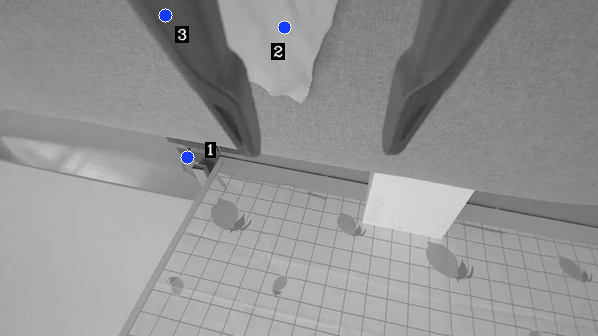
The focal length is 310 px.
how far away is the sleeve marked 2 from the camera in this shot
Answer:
24.6 centimetres
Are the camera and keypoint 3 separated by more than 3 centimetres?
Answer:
yes
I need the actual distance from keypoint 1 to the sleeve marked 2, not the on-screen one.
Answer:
94.6 centimetres
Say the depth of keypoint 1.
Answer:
111.4 centimetres
